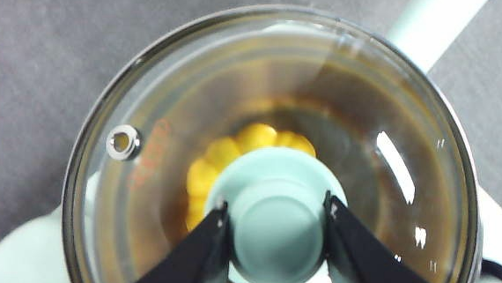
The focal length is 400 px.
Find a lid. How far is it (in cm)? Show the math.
Location: (247, 80)
Edges: (69, 166), (471, 166)
Apparent size = 471 - 69 = 402 px
Real size ≈ 15.8 cm
Distance = focal length × real size / apparent size = 400 × 15.8 / 402 = 15.7 cm
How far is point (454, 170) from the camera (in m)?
0.160
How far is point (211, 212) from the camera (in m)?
0.110
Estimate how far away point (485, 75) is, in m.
0.313
